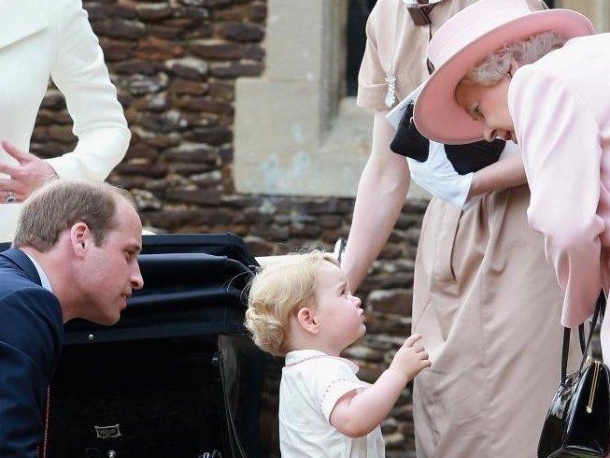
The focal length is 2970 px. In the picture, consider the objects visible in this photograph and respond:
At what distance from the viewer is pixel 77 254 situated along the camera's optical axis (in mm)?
6343

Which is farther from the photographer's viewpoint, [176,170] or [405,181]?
[176,170]

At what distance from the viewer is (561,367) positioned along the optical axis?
7.30m

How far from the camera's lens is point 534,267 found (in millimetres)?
7945

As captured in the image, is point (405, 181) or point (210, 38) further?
point (210, 38)

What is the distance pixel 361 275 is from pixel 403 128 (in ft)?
2.60

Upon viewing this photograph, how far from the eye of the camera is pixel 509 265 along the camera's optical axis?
802cm

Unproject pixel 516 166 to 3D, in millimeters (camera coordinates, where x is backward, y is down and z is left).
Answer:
(-7927, -166, -563)

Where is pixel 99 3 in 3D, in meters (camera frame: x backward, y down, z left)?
(-14.84, -1.13, 1.03)

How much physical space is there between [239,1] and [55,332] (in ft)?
29.2

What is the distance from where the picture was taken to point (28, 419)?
19.0 ft

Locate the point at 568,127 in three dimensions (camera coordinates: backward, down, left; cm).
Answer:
(-583, -20, -52)

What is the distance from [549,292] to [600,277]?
6.34 ft

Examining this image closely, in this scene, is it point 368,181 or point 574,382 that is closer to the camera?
point 574,382

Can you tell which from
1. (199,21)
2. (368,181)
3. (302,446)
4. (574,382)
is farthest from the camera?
(199,21)

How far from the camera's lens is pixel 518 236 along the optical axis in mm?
8024

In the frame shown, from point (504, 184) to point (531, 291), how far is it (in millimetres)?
303

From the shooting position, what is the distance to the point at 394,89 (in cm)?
843

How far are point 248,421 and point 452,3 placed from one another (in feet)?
4.29

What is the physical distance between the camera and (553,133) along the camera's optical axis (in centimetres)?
582

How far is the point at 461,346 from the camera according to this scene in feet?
26.8

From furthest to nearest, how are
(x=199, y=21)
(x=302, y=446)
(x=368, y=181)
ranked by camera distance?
(x=199, y=21) > (x=368, y=181) > (x=302, y=446)

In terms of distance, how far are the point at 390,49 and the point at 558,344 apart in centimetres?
109
